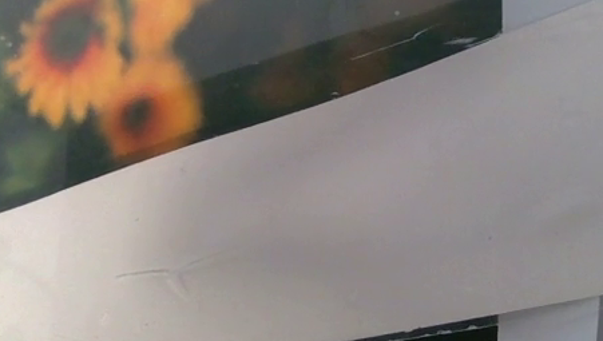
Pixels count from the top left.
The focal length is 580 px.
Q: So how far away from us is the spot at pixel x=171, y=305 in this picture (cm)?
A: 12.9 cm
Q: From this vantage point, how far off is the spot at pixel x=207, y=253 (cm)?
A: 12.6 cm
Q: What distance is the spot at pixel x=39, y=257 from the camera at (cm)?
A: 14.5 cm
Q: distance camera the spot at pixel x=206, y=244
I need it in cm.
A: 12.7 cm
Q: Could you estimate how far the spot at pixel x=405, y=161 is from the camera (cm)?
A: 11.2 cm
Q: Depth of the spot at pixel x=483, y=219 from the viewer (cm)?
A: 10.6 cm
